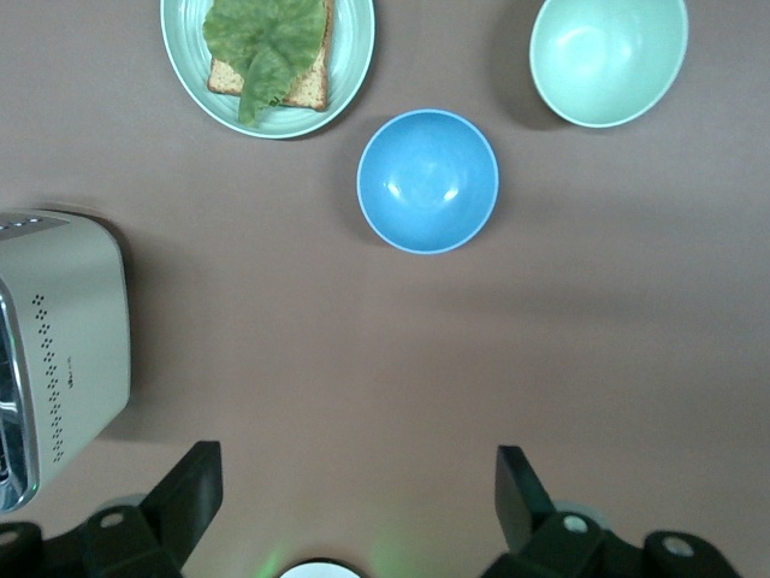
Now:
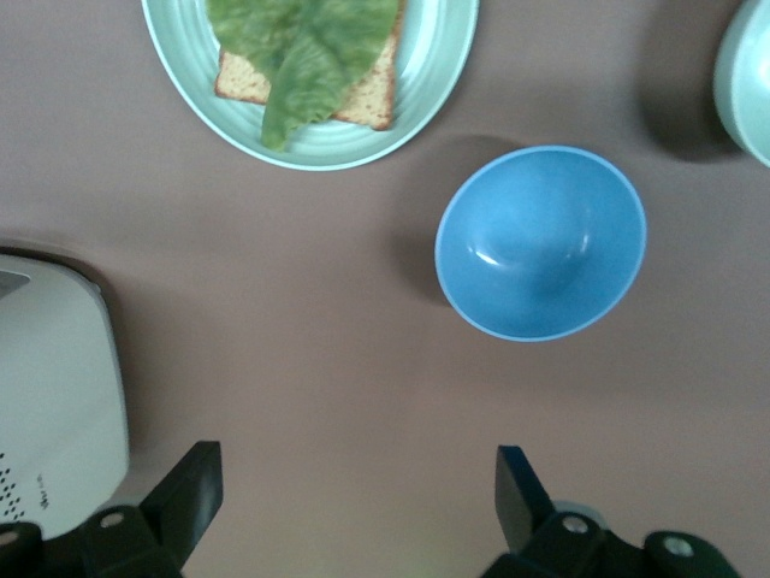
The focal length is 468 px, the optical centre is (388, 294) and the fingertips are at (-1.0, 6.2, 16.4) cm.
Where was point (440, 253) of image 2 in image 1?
[360, 189]
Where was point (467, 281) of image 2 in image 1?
[381, 209]
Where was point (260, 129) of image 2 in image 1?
[237, 113]
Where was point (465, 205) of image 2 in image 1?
[374, 152]
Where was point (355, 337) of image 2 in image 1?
[310, 272]
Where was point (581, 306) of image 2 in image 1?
[463, 225]
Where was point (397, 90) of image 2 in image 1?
[330, 85]
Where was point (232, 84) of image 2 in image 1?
[219, 81]
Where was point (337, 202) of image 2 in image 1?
[292, 165]
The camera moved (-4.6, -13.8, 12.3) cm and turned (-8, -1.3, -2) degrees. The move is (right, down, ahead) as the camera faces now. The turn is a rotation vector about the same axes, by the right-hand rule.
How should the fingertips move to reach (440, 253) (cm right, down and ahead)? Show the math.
In image 1: (360, 189)
Lens distortion: small
With the camera's turn undone = (360, 189) rotated by (8, 1.3, 2) degrees = (375, 117)
Disparity in y = 117 - 253 = -136 px
Pixels from centre = 117 - 294 = -177 px
Depth = (focal length · move down - pixels from centre · move ahead) / disparity = (468 · (-13.8) - (-177) · 12.3) / (-136) = (-6458.4 - (-2177.1)) / (-136) = -4281.3 / (-136) = 31.5 cm
Right of the camera = (x - centre x) · depth / focal length = (440 - 388) · 31.5 / 468 = 3.5 cm
Down from the camera = (y - centre y) · depth / focal length = (253 - 294) · 31.5 / 468 = -2.8 cm
Offset = (right, down, depth) - fingertips = (3.5, -2.8, 31.5) - (-1.0, 6.2, 16.4) = (4.5, -9.0, 15.1) cm
Between the fingers? no
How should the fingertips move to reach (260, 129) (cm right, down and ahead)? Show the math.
In image 1: (237, 113)
Lens distortion: small
With the camera's turn undone = (237, 113) rotated by (8, 1.3, 2) degrees = (247, 29)
Disparity in y = 29 - 129 = -100 px
Pixels from centre = 29 - 294 = -265 px
Depth = (focal length · move down - pixels from centre · move ahead) / disparity = (468 · (-13.8) - (-265) · 12.3) / (-100) = (-6458.4 - (-3259.5)) / (-100) = -3198.9 / (-100) = 32.0 cm
Right of the camera = (x - centre x) · depth / focal length = (260 - 388) · 32.0 / 468 = -8.8 cm
Down from the camera = (y - centre y) · depth / focal length = (129 - 294) · 32.0 / 468 = -11.3 cm
Offset = (right, down, depth) - fingertips = (-8.8, -11.3, 32.0) - (-1.0, 6.2, 16.4) = (-7.8, -17.5, 15.6) cm
Between the fingers? no
